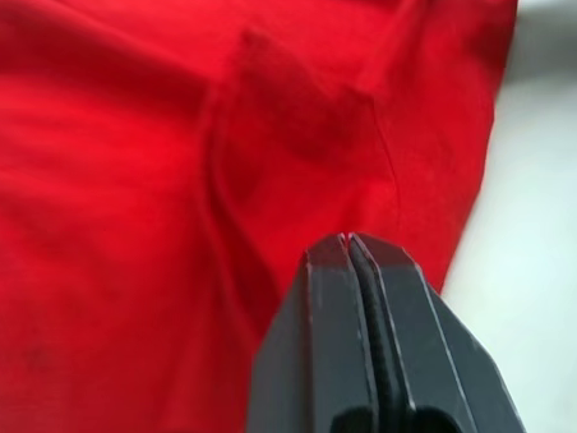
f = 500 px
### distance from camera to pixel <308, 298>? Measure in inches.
2.7 in.

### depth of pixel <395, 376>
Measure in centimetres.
6.1 cm.

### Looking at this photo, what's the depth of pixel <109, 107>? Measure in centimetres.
19.3 cm.

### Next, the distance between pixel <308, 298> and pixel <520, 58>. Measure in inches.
8.2 in.

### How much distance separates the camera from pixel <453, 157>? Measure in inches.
6.9 in.

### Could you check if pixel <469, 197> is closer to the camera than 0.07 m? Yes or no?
No.

